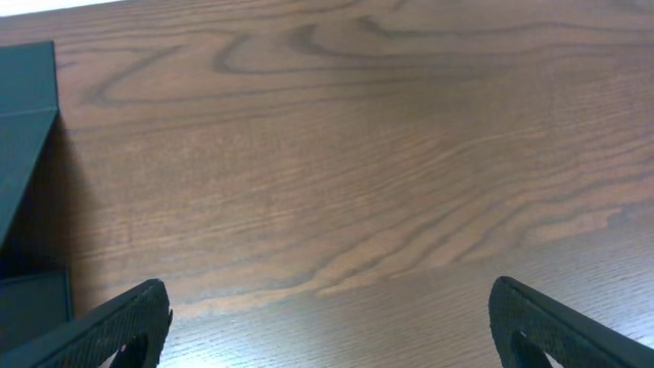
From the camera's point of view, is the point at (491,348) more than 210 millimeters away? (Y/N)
Y
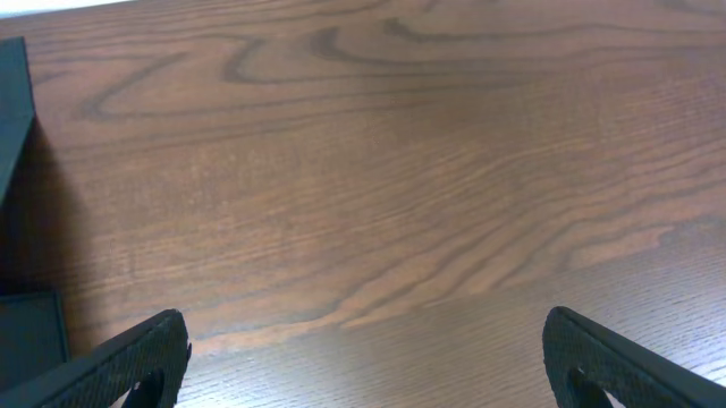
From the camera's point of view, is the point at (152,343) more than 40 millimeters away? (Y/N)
Y
